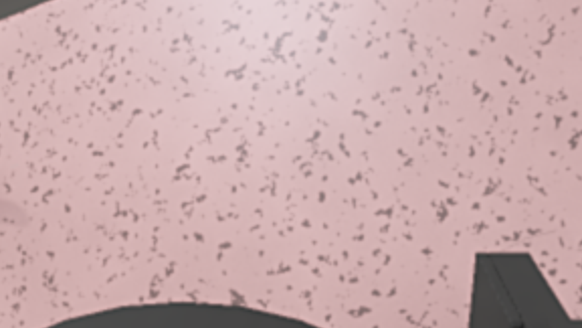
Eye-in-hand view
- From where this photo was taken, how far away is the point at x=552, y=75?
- The point at x=552, y=75 sits about 26.1 cm away.
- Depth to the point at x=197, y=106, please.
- Roughly 30.2 cm from the viewpoint.
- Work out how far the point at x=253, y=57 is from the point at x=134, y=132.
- 5.2 cm
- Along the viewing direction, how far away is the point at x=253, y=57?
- That's 29.9 cm.
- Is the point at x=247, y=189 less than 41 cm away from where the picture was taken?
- Yes.
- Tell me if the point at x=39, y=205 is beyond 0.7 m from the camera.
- No.
